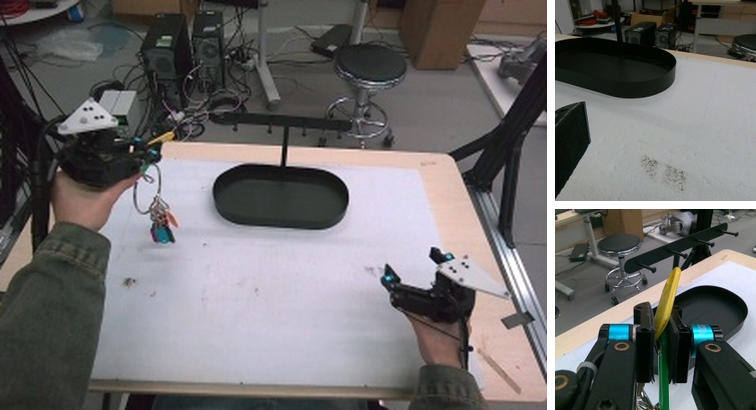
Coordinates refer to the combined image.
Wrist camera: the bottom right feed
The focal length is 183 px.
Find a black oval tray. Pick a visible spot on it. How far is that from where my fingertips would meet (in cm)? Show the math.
Where the fingertips would meet: at (654, 321), depth: about 11.4 cm
Black oval tray: at (729, 313), depth: about 44.3 cm
Forward = object depth - fingertip depth = 44.3 - 11.4 = 32.9 cm
Right of the fingertips: about 21.2 cm
Down from the fingertips: about 0.2 cm
Total distance = sqrt(forward^2 + right^2 + down^2) = sqrt(32.9^2 + 21.2^2 + 0.2^2) = 39.1 cm
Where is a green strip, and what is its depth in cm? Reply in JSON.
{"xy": [664, 375], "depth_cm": 9.2}
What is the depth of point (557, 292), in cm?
170.3
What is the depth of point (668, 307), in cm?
9.5
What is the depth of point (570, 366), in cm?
36.8
